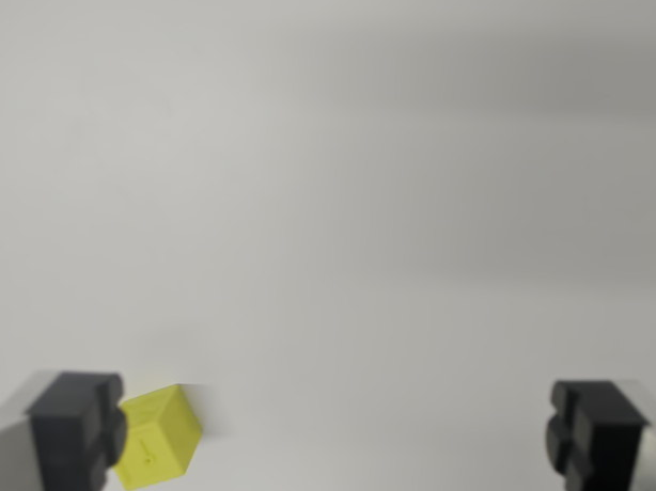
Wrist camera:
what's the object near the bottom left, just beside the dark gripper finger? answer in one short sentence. it's a yellow cube.
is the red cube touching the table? there's no red cube in view, the cube here is yellow.
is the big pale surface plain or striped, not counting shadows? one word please plain
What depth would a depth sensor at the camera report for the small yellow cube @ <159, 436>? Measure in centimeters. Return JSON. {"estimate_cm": 43.5}
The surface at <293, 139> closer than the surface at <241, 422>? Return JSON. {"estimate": true}
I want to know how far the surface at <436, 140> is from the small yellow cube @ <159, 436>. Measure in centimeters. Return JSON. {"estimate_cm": 31.7}
